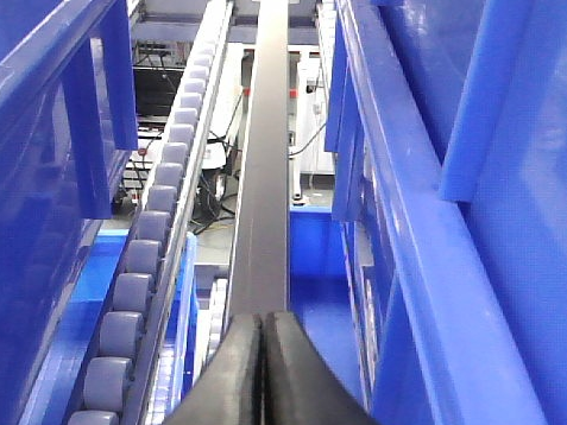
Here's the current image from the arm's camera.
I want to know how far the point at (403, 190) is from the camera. Maybe 7.2 in.
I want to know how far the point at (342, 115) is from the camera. Maybe 18.1 in.
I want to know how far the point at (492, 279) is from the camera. Maybe 6.2 in.
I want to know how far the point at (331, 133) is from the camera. Maybe 21.2 in.
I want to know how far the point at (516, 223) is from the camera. Maybe 5.8 in.
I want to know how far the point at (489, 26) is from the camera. Maybe 5.9 in.
